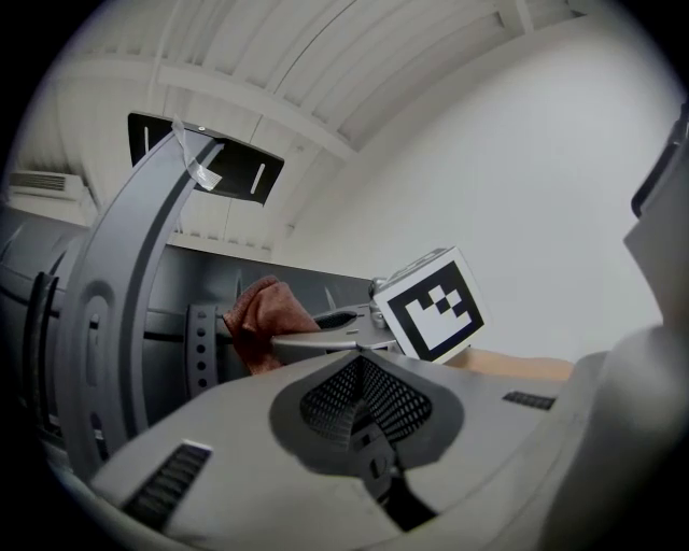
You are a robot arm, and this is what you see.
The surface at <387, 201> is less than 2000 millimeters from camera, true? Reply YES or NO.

YES

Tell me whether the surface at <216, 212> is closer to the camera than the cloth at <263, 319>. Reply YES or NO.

NO

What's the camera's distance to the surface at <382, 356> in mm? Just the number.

95

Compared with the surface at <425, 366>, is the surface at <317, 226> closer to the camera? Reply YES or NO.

NO

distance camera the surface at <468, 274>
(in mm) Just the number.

90

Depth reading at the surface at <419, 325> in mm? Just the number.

88

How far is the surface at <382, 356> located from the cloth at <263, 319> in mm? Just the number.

109

